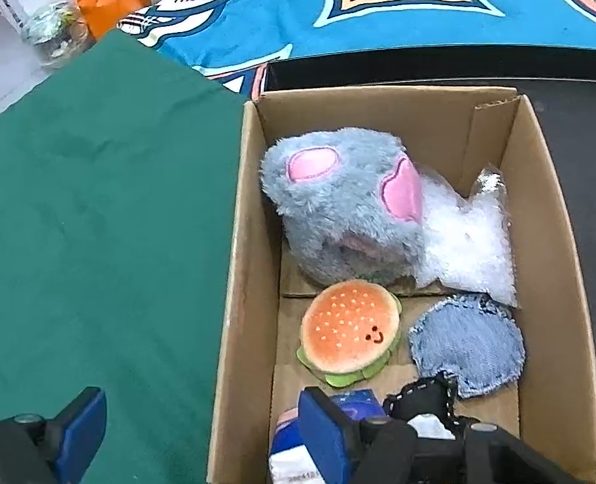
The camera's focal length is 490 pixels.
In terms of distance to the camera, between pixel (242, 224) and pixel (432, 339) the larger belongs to pixel (432, 339).
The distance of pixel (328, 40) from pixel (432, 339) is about 30 cm.
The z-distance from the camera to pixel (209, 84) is 42 cm.
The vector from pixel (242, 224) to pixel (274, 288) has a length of 7 cm.
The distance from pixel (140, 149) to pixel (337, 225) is 24 cm.
